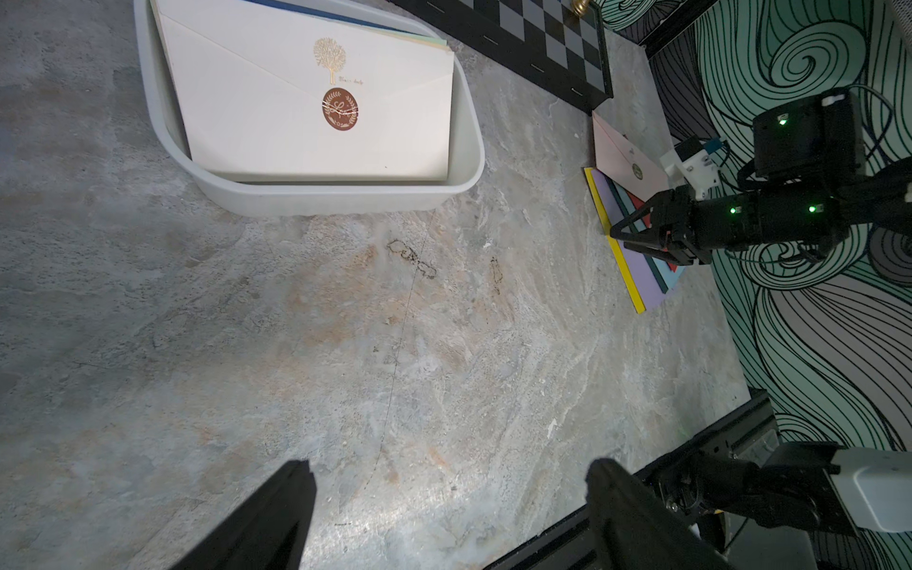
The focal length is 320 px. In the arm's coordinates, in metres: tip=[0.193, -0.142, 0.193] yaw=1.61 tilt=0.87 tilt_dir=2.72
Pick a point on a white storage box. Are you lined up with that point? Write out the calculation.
White storage box: pixel (302, 198)
Where the gripper would land if lowered straight down: (339, 421)
Offset right in the image: about -0.047 m
Offset up in the image: about 0.151 m
Image right, in the arm's axes = (cos(yaw), sin(yaw)) = (cos(1.61), sin(1.61)) = (-0.039, 0.999)
Image up, in the arm's axes = (-sin(yaw), cos(yaw)) = (-0.999, -0.039)
Move = offset right * image right + offset up * image up = -0.047 * (-0.039, 0.999) + 0.151 * (-0.999, -0.039) = (-0.149, -0.053) m
Goal = tip + move = (0.193, -0.142) + (-0.149, -0.053) = (0.044, -0.195) m
Distance to move = sqrt((-0.149)^2 + (-0.053)^2) = 0.158 m
Lined up (within 0.02 m)? 0.158 >= 0.02, so no
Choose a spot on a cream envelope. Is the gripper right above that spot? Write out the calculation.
Cream envelope: pixel (308, 98)
Where the gripper would land if lowered straight down: (339, 421)
Offset right in the image: about -0.052 m
Offset up in the image: about 0.228 m
Image right, in the arm's axes = (cos(yaw), sin(yaw)) = (cos(1.61), sin(1.61)) = (-0.039, 0.999)
Image up, in the arm's axes = (-sin(yaw), cos(yaw)) = (-0.999, -0.039)
Move = offset right * image right + offset up * image up = -0.052 * (-0.039, 0.999) + 0.228 * (-0.999, -0.039) = (-0.226, -0.061) m
Goal = tip + move = (0.193, -0.142) + (-0.226, -0.061) = (-0.033, -0.203) m
Distance to move = sqrt((-0.226)^2 + (-0.061)^2) = 0.234 m
Lined up (within 0.02 m)? 0.234 >= 0.02, so no
